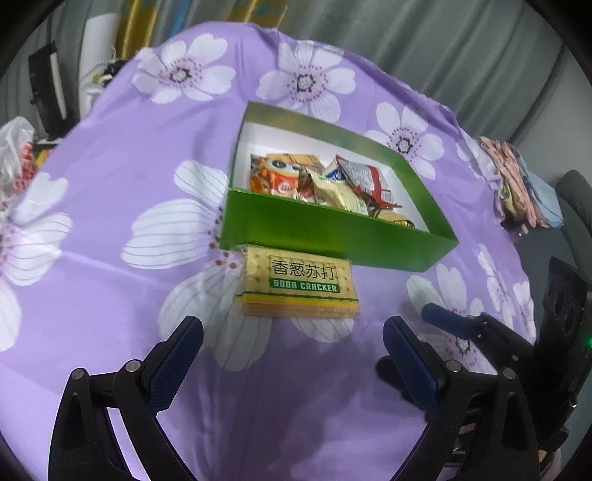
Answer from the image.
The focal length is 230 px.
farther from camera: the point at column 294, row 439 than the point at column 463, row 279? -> no
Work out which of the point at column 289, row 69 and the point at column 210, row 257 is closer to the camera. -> Going with the point at column 210, row 257.
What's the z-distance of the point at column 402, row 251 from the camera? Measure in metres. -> Depth: 0.228 m.
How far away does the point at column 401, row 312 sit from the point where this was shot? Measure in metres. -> 0.226 m or so.
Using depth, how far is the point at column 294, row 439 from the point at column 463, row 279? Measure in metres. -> Around 0.369 m.
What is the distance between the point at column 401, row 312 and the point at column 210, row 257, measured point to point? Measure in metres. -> They're about 0.203 m apart.
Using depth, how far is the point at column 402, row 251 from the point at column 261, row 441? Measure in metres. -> Best guess: 0.221 m.
